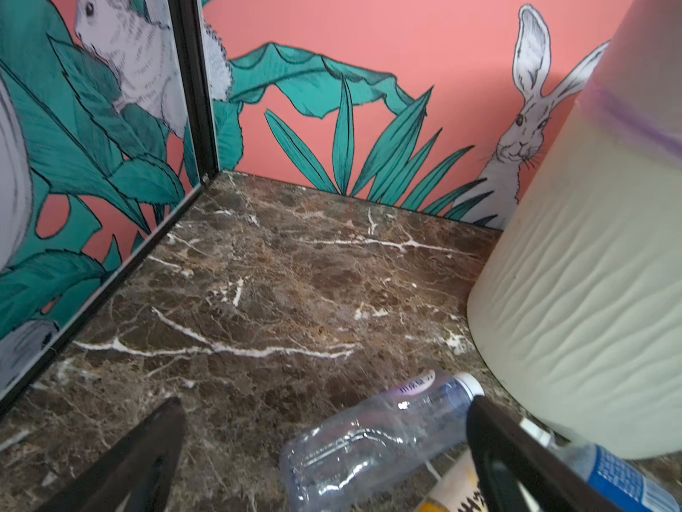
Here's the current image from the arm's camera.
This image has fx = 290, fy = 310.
The distance from the camera to the spot at pixel (358, 277) is 395 mm.
The depth of the spot at pixel (455, 288) is 414 mm.
The spot at pixel (412, 452) sits 227 mm from the camera.
Behind the spot at pixel (572, 382), at a greater camera distance, sits the spot at pixel (131, 197), by 118 mm.
The segment joining the spot at pixel (610, 142) and the spot at pixel (131, 197) has a length of 509 mm.
The spot at pixel (610, 142) sits 202 mm from the camera.
The segment joining the spot at pixel (358, 277) and the spot at pixel (572, 382) has a length of 232 mm.
